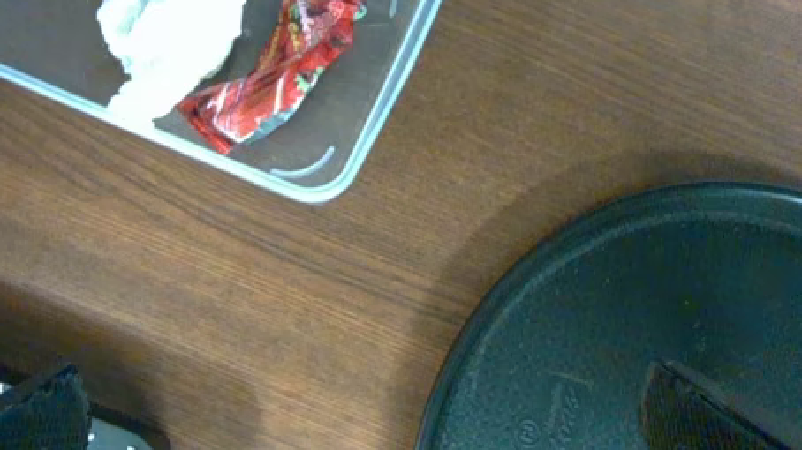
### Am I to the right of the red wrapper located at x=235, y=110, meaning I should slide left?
Yes.

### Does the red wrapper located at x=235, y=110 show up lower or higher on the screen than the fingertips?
Higher.

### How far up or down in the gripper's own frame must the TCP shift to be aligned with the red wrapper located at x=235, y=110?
22 millimeters down.

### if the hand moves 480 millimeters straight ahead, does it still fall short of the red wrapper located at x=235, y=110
No.

